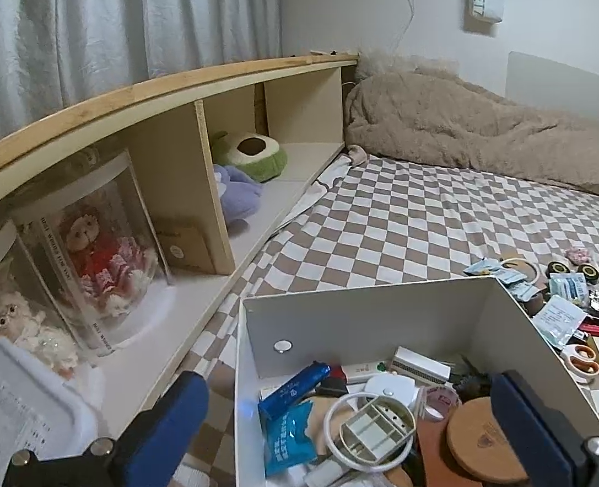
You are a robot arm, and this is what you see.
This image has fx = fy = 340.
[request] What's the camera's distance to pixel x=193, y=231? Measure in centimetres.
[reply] 45.6
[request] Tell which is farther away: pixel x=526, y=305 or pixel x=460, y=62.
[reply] pixel x=460, y=62
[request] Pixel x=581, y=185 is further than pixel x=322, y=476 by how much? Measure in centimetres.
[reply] 56.3
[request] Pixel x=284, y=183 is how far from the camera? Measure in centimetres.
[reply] 77.1
